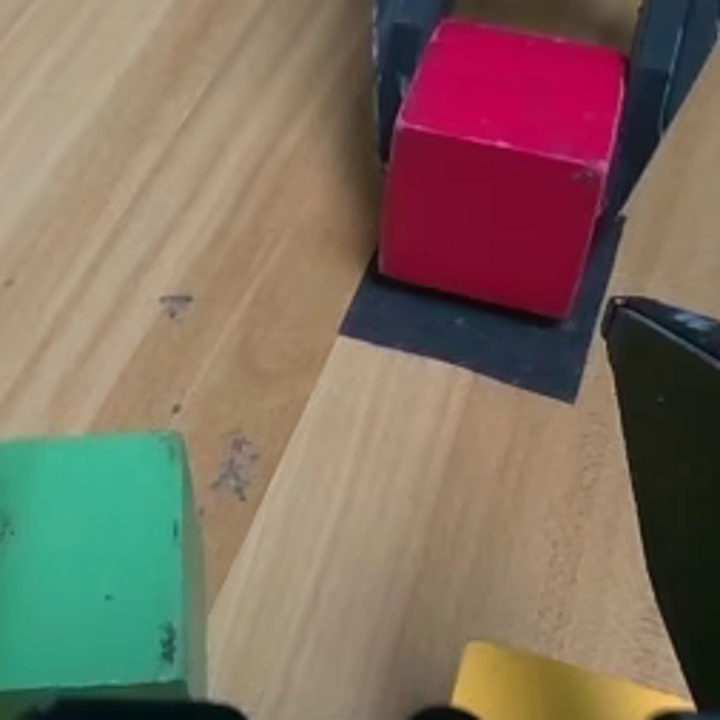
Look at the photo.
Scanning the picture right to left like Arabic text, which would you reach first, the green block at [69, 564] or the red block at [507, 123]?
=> the red block
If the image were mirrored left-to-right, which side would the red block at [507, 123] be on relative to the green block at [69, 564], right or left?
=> left
